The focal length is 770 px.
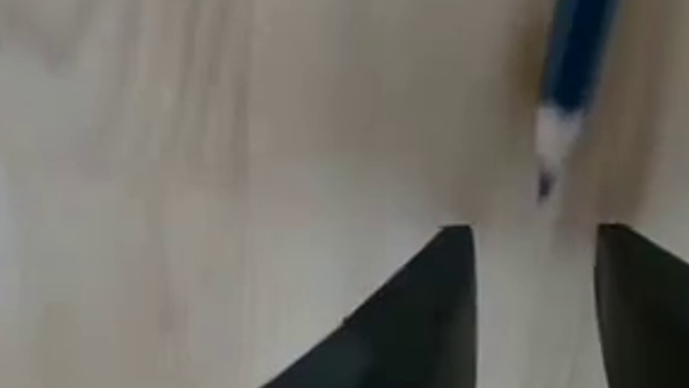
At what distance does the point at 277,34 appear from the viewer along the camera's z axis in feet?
0.338

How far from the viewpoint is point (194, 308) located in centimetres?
12.7

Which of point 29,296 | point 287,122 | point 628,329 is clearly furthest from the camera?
point 29,296

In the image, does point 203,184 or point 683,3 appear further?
point 203,184

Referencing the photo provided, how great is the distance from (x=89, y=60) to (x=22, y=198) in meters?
0.026

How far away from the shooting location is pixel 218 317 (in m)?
0.127

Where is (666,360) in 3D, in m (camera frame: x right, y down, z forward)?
(0.033, 0.017, 0.076)

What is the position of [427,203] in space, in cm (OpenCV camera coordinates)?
(1.2, 0.1, 11.0)

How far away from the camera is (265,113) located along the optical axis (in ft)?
0.357

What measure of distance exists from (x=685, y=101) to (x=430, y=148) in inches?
1.38

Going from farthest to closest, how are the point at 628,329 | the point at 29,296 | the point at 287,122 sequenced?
the point at 29,296, the point at 287,122, the point at 628,329

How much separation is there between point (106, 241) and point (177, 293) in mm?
13

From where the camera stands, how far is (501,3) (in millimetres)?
95

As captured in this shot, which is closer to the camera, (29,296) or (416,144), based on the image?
(416,144)

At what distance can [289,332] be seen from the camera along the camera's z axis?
0.125m

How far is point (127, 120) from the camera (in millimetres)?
113

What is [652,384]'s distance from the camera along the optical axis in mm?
81

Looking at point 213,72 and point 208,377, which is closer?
point 213,72

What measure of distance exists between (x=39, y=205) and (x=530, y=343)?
0.251 ft

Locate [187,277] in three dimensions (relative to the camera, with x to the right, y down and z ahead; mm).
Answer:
(-23, 12, 124)

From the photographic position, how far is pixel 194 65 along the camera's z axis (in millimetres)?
108
